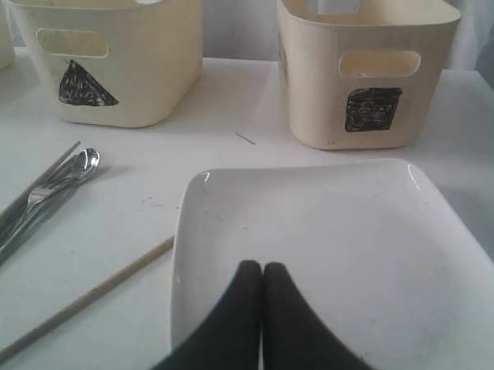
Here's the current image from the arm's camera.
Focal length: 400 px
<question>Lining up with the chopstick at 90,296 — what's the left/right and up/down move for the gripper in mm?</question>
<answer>127 left, 117 down</answer>
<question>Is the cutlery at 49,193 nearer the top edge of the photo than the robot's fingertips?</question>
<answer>yes</answer>
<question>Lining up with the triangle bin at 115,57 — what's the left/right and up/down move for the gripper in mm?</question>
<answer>159 left, 41 up</answer>
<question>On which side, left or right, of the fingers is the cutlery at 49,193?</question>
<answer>left</answer>
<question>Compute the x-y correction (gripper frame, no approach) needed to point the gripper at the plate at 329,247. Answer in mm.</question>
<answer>60 right, 102 down</answer>
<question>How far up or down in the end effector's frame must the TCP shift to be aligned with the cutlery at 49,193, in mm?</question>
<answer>81 down</answer>
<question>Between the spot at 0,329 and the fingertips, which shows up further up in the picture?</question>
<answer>the fingertips</answer>
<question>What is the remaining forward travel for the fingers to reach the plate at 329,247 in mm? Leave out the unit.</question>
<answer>202</answer>
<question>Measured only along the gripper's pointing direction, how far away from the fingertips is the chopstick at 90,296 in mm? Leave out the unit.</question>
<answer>158</answer>
